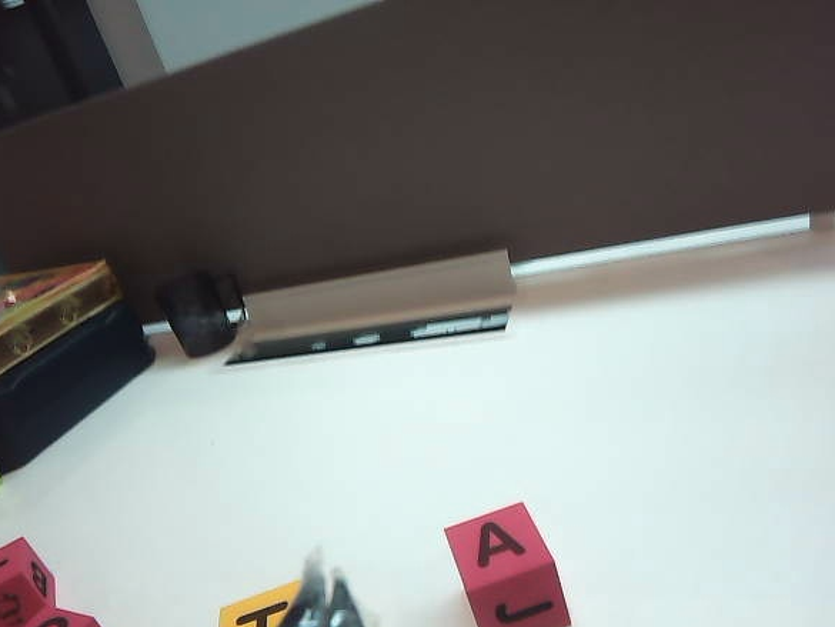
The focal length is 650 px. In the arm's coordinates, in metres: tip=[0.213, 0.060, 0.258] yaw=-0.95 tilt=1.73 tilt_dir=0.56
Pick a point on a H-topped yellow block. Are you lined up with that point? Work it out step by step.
H-topped yellow block: pixel (247, 622)
Going straight down, the gripper lands: below the picture
Offset right in the picture: about -0.131 m
Offset up in the picture: about 0.207 m
Picture right, in the arm's axes = (cos(yaw), sin(yaw)) = (cos(-0.95), sin(-0.95)) = (0.582, -0.813)
Picture up, in the arm's axes = (-sin(yaw), cos(yaw)) = (0.813, 0.582)
Move = offset right * picture right + offset up * picture up = -0.131 * (0.582, -0.813) + 0.207 * (0.813, 0.582) = (0.092, 0.227) m
Goal = tip + move = (0.213, 0.060) + (0.092, 0.227) = (0.305, 0.287) m
Distance to move = sqrt(0.092^2 + 0.227^2) = 0.245 m
Lined up (within 0.02 m)? 0.245 >= 0.02, so no
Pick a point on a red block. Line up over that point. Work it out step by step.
Red block: pixel (504, 563)
Going straight down, the gripper lands: below the picture
Offset right in the picture: about 0.017 m
Offset up in the picture: about 0.204 m
Picture right, in the arm's axes = (cos(yaw), sin(yaw)) = (cos(-0.95), sin(-0.95)) = (0.582, -0.813)
Picture up, in the arm's axes = (-sin(yaw), cos(yaw)) = (0.813, 0.582)
Move = offset right * picture right + offset up * picture up = 0.017 * (0.582, -0.813) + 0.204 * (0.813, 0.582) = (0.176, 0.105) m
Goal = tip + move = (0.213, 0.060) + (0.176, 0.105) = (0.389, 0.165) m
Distance to move = sqrt(0.176^2 + 0.105^2) = 0.205 m
Lined up already (within 0.02 m)? 0.205 >= 0.02, so no
